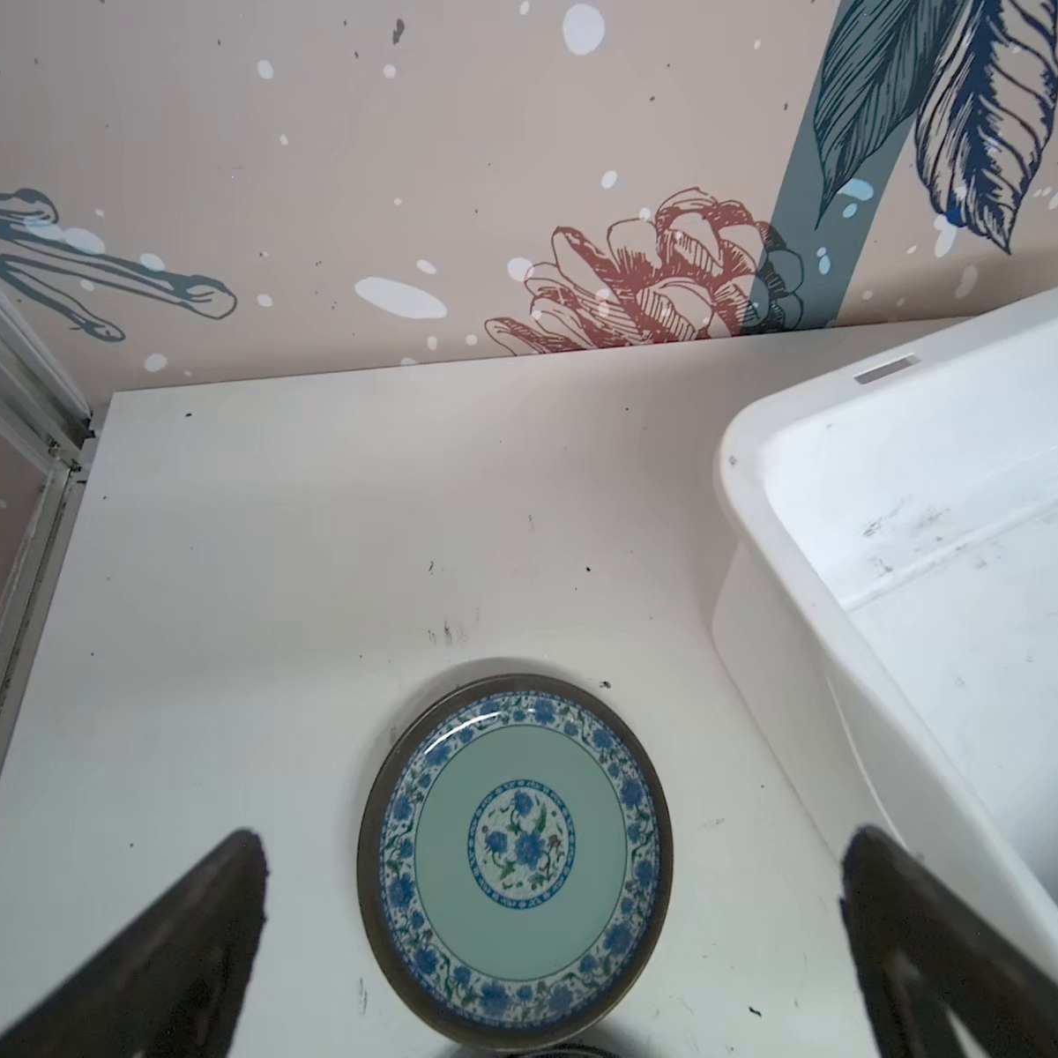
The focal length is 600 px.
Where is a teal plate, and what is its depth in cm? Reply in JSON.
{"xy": [512, 843], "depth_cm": 29.9}
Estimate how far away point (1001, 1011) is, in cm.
6.3
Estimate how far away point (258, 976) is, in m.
0.272
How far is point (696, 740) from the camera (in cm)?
33.0
